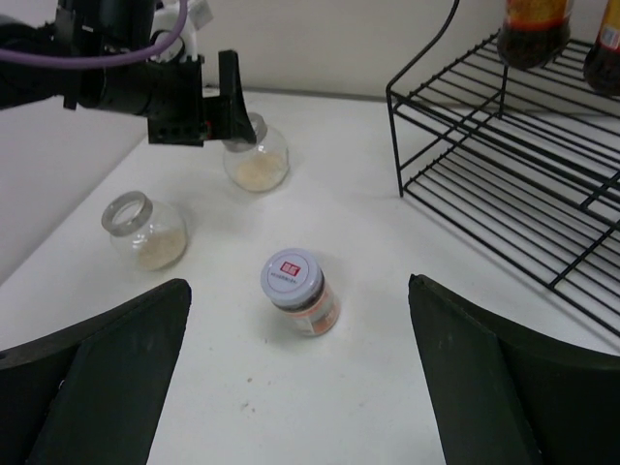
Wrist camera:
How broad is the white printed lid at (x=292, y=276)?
2.3 inches
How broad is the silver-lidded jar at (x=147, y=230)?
4.7 inches
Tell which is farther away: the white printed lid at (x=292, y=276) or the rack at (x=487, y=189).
The rack
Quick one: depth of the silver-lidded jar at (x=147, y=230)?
20.3 inches
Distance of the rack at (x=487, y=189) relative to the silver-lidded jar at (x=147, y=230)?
17.8 inches
